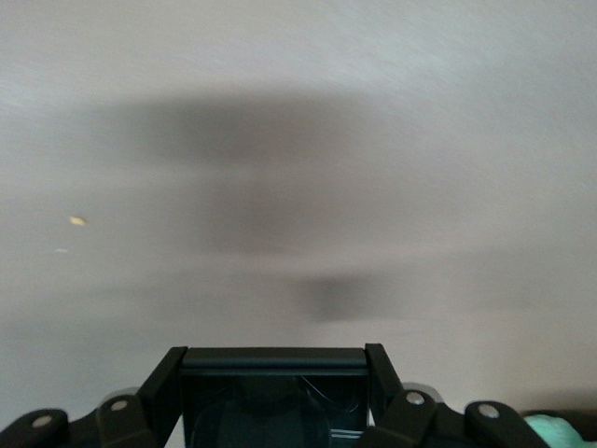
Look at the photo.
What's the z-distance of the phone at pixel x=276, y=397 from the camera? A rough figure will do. 14 centimetres.
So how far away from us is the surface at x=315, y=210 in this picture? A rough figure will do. 19 centimetres.
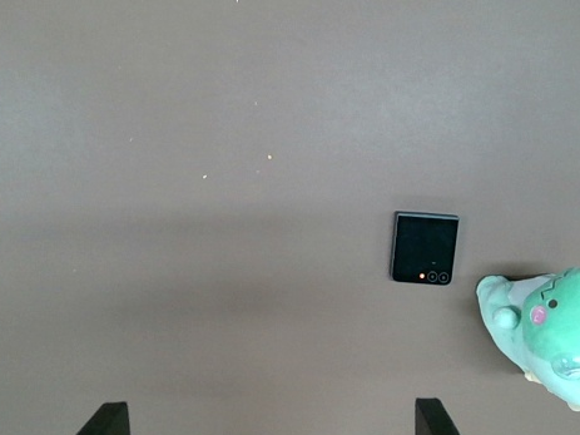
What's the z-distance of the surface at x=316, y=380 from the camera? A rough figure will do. 60 centimetres.
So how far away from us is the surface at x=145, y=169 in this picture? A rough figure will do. 59 centimetres.
